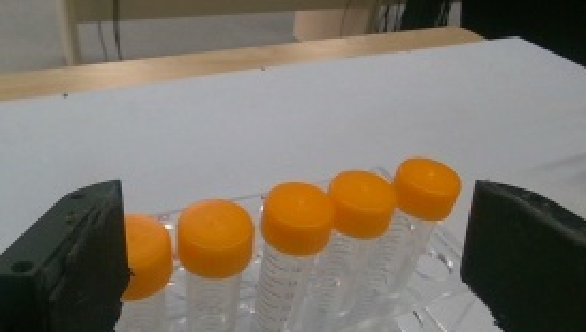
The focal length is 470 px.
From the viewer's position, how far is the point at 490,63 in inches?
23.59

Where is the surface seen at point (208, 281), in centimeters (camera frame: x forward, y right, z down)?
(12.4, -2.3, 3.2)

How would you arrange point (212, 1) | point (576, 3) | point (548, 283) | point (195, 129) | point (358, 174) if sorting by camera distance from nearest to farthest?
point (548, 283), point (358, 174), point (195, 129), point (576, 3), point (212, 1)

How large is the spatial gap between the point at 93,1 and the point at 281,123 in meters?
1.300

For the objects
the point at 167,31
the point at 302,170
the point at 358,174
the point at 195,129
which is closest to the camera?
the point at 358,174

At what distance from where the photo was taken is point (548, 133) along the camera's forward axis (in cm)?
46.2

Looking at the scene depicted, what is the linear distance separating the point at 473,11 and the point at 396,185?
1572mm

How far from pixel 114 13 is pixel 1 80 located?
3.748 ft

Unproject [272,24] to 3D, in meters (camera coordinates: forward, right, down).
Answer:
(2.628, -0.121, -0.775)

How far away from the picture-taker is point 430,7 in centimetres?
159.1

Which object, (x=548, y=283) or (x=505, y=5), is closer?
(x=548, y=283)

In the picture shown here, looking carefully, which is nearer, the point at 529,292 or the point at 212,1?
the point at 529,292

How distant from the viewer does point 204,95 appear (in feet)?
1.435

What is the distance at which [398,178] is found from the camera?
0.510 feet

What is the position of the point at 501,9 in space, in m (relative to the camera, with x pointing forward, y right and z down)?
(1.447, 0.599, -0.450)

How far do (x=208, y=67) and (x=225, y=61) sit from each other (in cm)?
2.9

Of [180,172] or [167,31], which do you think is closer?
[180,172]

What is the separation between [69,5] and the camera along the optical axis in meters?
1.444

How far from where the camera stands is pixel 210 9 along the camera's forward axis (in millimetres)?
1633

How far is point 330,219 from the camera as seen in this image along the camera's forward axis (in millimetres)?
134

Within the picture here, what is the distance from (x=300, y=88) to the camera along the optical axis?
474 mm

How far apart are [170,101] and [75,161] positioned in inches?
4.56

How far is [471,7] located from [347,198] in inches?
62.95
